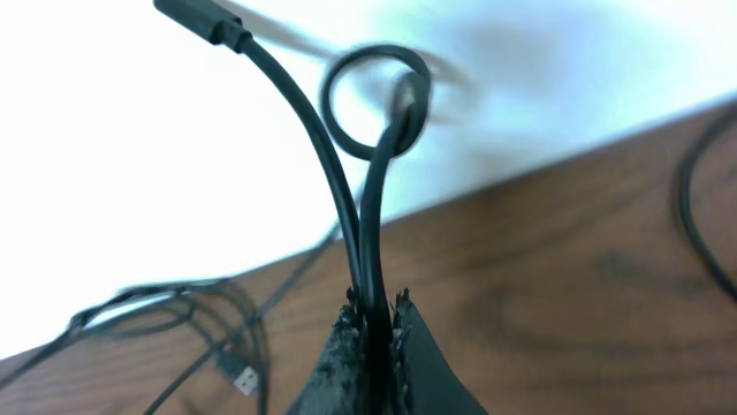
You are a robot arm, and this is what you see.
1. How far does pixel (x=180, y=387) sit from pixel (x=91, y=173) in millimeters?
Approx. 159 mm.
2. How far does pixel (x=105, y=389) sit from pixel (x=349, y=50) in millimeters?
Approx. 293 mm.
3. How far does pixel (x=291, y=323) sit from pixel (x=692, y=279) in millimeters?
Approx. 232 mm.
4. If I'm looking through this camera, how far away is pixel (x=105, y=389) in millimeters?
Approx. 269 mm.
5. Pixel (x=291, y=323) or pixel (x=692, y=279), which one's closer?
Pixel (x=692, y=279).
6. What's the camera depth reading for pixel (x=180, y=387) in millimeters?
Approx. 252 mm.
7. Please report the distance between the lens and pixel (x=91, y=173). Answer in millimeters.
Approx. 176 mm.
